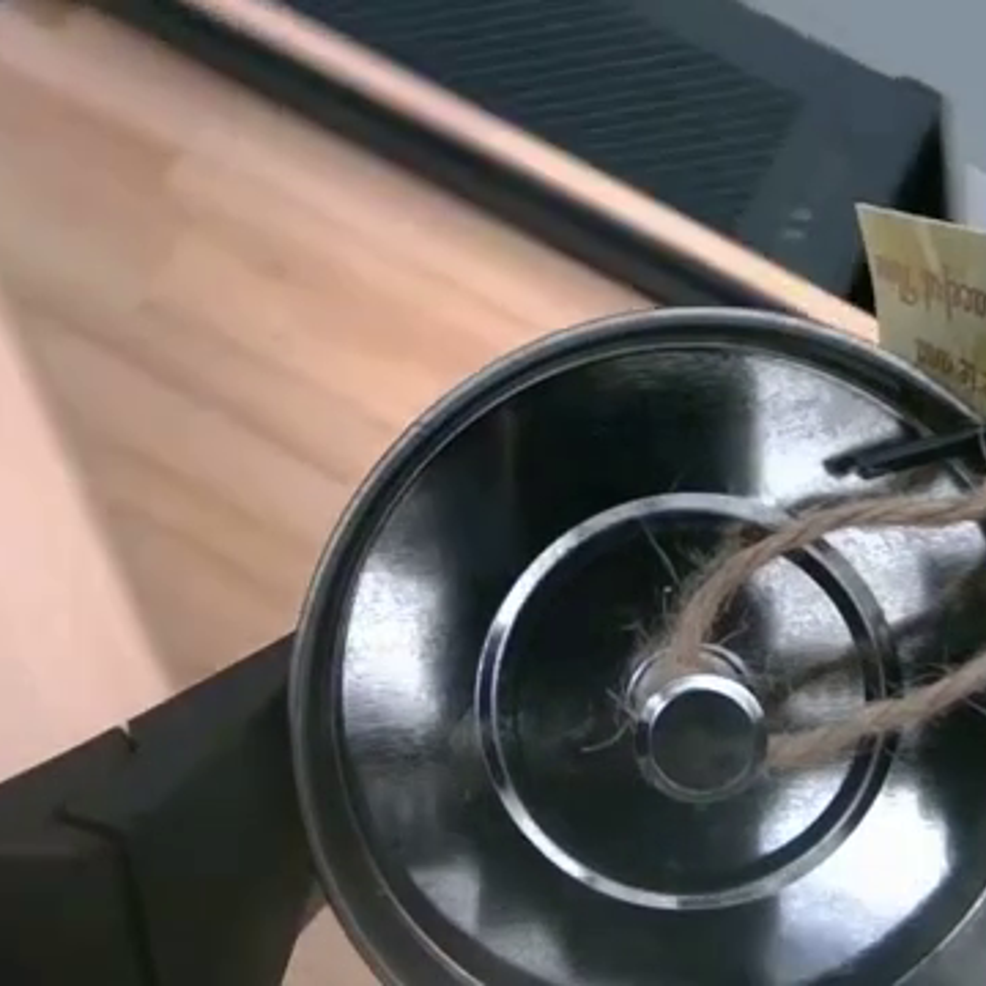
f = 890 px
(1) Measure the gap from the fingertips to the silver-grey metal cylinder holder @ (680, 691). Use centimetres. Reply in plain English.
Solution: The gap from the gripper tips to the silver-grey metal cylinder holder @ (680, 691) is around 3.4 cm.
